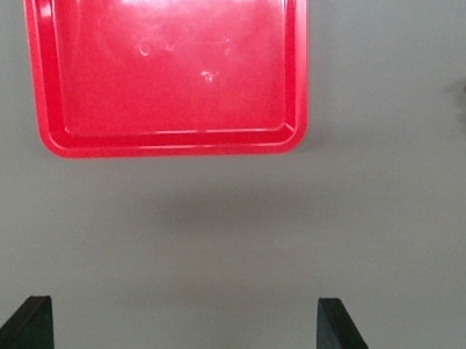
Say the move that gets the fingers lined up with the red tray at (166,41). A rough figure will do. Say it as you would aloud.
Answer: Left two inches, up six inches
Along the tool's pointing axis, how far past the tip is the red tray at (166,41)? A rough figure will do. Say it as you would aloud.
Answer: Sixteen inches
